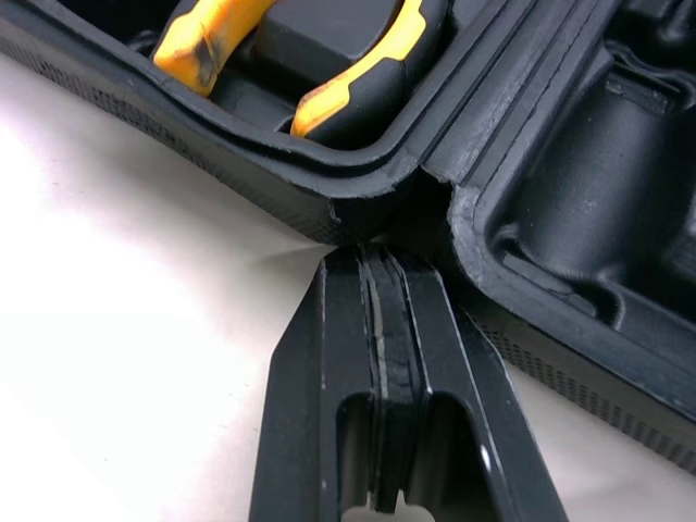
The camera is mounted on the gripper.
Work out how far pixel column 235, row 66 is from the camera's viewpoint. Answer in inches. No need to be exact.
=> 4
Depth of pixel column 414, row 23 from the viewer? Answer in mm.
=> 95
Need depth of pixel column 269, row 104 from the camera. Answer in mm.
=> 108
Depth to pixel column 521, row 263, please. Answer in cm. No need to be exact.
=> 9
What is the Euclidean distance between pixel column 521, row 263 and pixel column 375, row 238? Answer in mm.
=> 31
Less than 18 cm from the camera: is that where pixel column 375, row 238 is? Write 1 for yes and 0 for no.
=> 1
